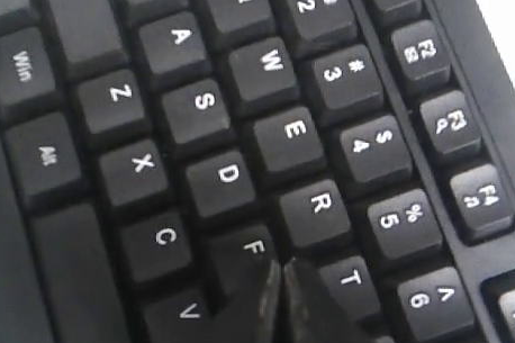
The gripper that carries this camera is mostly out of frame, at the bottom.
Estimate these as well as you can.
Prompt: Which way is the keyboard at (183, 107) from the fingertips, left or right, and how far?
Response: left: 2.4cm

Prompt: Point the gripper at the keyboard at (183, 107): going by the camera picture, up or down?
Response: up

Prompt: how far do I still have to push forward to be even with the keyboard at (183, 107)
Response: 3.4cm

